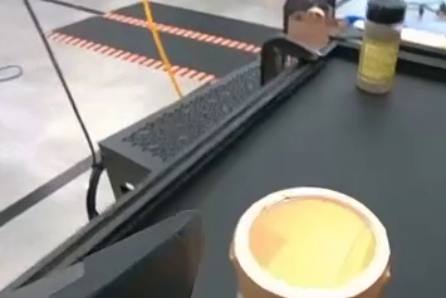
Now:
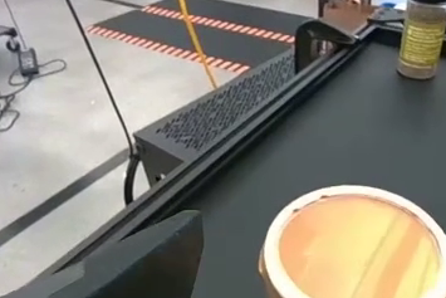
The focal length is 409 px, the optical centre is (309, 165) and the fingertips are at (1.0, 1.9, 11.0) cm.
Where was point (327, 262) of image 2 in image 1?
[288, 250]
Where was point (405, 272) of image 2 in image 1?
[349, 255]
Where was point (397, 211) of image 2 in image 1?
[345, 209]
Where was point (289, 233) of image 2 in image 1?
[257, 227]
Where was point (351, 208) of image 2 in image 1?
[307, 206]
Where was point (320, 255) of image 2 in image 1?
[283, 245]
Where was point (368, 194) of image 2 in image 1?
[324, 195]
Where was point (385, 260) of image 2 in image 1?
[334, 247]
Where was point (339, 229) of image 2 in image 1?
[299, 224]
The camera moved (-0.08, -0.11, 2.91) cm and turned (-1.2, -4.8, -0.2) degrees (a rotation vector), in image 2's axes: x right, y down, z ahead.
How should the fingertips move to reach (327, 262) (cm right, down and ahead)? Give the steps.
Same point in image 1: (288, 250)
Lens distortion: small
With the camera's turn undone = (288, 250) rotated by (1.2, 4.8, 0.2) degrees = (322, 241)
Parallax in y = 241 - 262 = -21 px
Pixels from centre = 241 - 165 = 76 px
Depth = (focal length * move down - pixels from centre * move ahead) / parallax = (409 * (-0.11) - 76 * 2.91) / (-21) = (-44.99 - 221.16) / (-21) = -266.15 / (-21) = 12.7 cm
Right of the camera = (x - centre x) * depth / focal length = (327 - 309) * 12.7 / 409 = 0.6 cm
Down from the camera = (y - centre y) * depth / focal length = (262 - 165) * 12.7 / 409 = 3.0 cm
Offset = (right, down, depth) - fingertips = (0.6, 3.0, 12.7) - (1.0, 1.9, 11.0) = (-0.4, 1.1, 1.7) cm
Between the fingers? maybe
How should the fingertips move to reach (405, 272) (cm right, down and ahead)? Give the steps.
Same point in image 1: (349, 255)
Lens distortion: small
With the camera's turn undone = (349, 255) rotated by (1.2, 4.8, 0.2) degrees = (383, 247)
Parallax in y = 247 - 272 = -25 px
Pixels from centre = 247 - 165 = 82 px
Depth = (focal length * move down - pixels from centre * move ahead) / parallax = (409 * (-0.11) - 82 * 2.91) / (-25) = (-44.99 - 238.62) / (-25) = -283.61 / (-25) = 11.3 cm
Right of the camera = (x - centre x) * depth / focal length = (405 - 309) * 11.3 / 409 = 2.7 cm
Down from the camera = (y - centre y) * depth / focal length = (272 - 165) * 11.3 / 409 = 3.0 cm
Offset = (right, down, depth) - fingertips = (2.7, 3.0, 11.3) - (1.0, 1.9, 11.0) = (1.7, 1.1, 0.3) cm
Between the fingers? maybe
